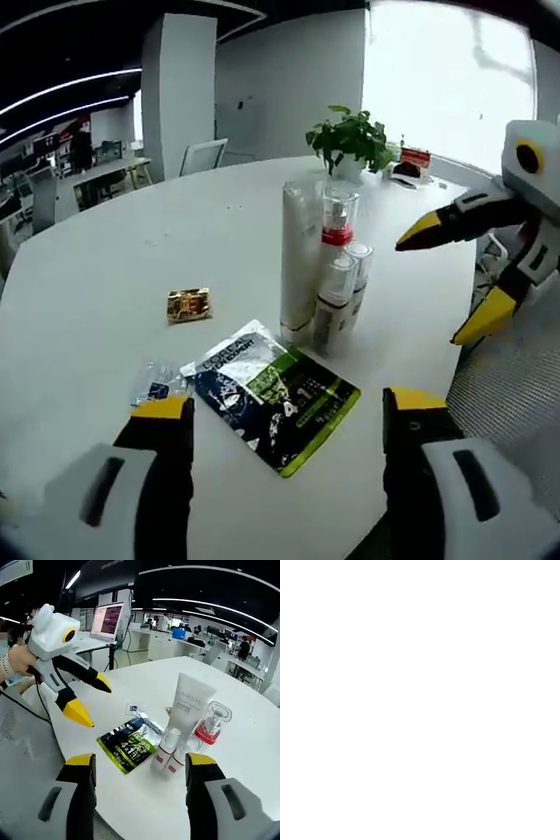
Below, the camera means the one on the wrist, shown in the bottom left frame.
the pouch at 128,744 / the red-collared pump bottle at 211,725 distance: 19.0cm
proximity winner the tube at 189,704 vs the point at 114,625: the tube at 189,704
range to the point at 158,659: 281.9cm
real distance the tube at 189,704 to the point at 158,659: 284.7cm
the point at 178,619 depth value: 455.3cm
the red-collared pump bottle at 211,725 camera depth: 15.0cm
